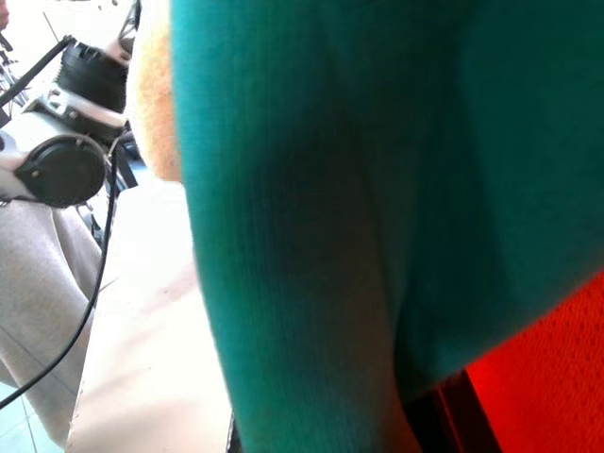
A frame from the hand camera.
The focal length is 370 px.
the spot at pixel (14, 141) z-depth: 10.3 in
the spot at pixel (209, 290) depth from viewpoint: 2.6 in
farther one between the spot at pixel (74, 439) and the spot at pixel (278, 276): the spot at pixel (74, 439)
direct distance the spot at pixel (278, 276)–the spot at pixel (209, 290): 0.5 in
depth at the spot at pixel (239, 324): 2.5 in
